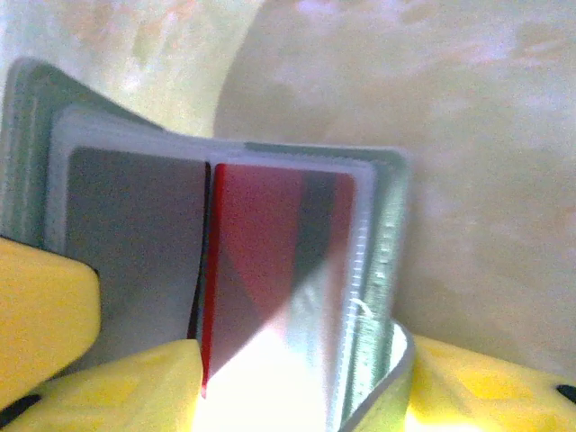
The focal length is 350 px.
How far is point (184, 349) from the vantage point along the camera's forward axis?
0.083 meters

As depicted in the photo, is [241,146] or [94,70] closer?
[241,146]

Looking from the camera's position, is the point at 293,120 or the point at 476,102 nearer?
the point at 476,102

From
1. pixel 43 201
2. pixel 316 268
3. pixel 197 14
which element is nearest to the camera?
pixel 43 201

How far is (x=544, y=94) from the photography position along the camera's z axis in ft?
0.251

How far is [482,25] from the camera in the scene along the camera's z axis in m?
0.082

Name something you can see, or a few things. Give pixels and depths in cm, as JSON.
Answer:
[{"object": "red card", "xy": [271, 234], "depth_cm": 11.2}, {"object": "holder", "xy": [387, 226], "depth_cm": 9.5}, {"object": "dark grey panel", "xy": [136, 234], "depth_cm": 9.5}]

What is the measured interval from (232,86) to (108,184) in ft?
0.195

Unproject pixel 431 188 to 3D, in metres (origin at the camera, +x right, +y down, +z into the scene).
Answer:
(0.036, -0.007, 0.090)

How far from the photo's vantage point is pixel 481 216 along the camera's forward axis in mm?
84

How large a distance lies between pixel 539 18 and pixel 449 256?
0.057m

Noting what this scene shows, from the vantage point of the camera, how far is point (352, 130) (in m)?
0.101

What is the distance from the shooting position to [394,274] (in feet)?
0.311

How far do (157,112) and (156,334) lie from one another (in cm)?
8.9

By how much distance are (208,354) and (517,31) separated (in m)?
0.135

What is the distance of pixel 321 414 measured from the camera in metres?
0.107

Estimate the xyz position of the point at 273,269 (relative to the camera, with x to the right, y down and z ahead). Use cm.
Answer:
(-0.6, 1.7, 11.3)

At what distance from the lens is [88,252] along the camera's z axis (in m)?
0.082
